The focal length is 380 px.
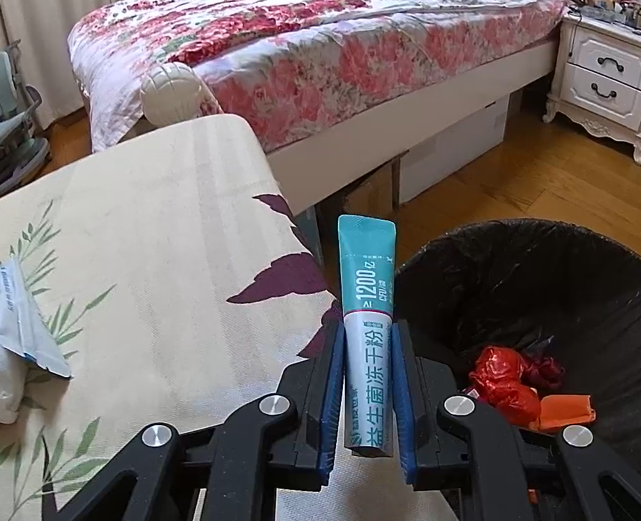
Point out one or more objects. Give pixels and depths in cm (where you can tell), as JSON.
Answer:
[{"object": "bed", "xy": [318, 36], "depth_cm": 62.7}, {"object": "torn silver-blue packet", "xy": [26, 322]}, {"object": "table", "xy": [132, 235], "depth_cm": 21.9}, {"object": "pale blue desk chair", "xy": [1, 117]}, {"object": "white two-drawer nightstand", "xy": [611, 79], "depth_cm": 113.6}]

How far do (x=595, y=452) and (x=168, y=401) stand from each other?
147 millimetres

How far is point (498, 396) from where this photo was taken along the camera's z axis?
0.25m

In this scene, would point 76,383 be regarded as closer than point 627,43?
Yes

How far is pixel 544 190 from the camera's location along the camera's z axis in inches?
46.88

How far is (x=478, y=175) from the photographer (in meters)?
1.28

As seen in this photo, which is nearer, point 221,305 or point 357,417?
point 357,417

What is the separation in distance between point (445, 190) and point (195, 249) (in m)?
1.16

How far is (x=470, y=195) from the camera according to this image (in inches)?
47.39

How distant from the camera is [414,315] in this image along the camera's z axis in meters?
0.28

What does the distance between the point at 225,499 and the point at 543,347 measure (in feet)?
1.09

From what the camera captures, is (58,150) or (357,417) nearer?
(357,417)

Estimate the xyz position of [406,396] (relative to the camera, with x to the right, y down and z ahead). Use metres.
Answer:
(0.019, 0.032, 0.084)

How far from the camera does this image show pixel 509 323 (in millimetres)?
323

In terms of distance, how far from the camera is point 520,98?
4.987 ft

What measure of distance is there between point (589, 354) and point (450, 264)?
0.15m

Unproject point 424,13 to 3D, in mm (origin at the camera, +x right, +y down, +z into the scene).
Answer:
(240, -605, 776)

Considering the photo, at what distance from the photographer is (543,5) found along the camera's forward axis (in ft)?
3.55
